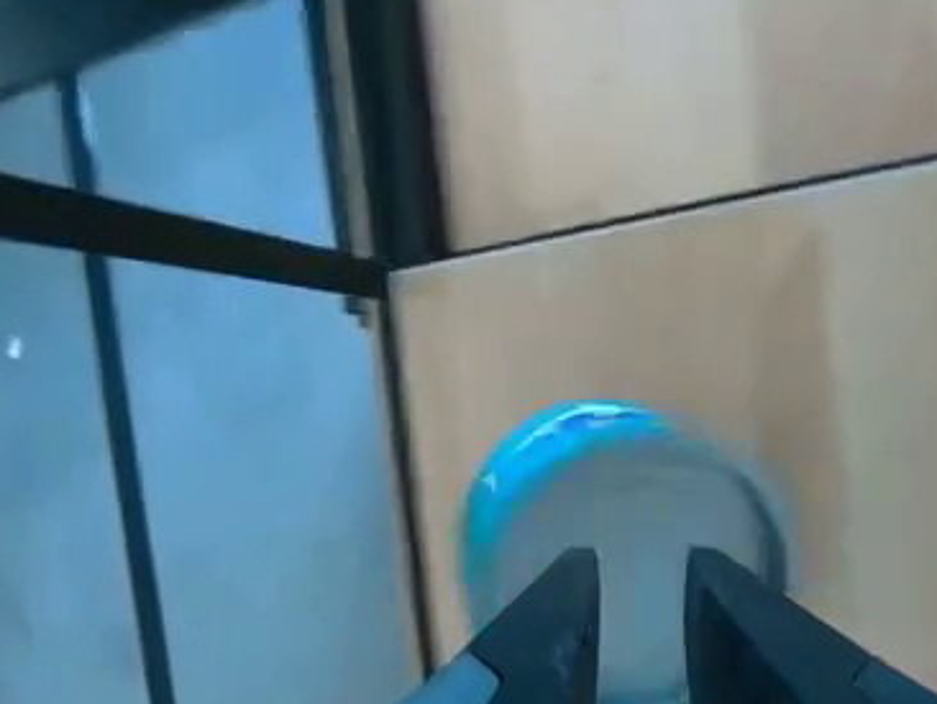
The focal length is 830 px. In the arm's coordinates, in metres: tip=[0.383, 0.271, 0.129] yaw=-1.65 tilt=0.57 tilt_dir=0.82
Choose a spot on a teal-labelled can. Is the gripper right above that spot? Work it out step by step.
Teal-labelled can: pixel (595, 505)
Going straight down, the gripper lands at: (779, 521)
Error right in the picture ≈ -0.028 m
Error up in the picture ≈ 0.005 m
Picture right, in the arm's axes = (cos(yaw), sin(yaw)) = (cos(-1.65), sin(-1.65)) = (-0.079, -0.997)
Picture up, in the arm's axes = (-sin(yaw), cos(yaw)) = (0.997, -0.079)
Move = error right · picture right + error up · picture up = -0.028 · (-0.079, -0.997) + 0.005 · (0.997, -0.079) = (0.007, 0.028) m
Target = tip + move = (0.383, 0.271) + (0.007, 0.028) = (0.390, 0.299) m
Distance to move = √(0.007² + 0.028²) = 0.029 m
Lined up (within 0.02 m)? 0.029 ≥ 0.02, so no
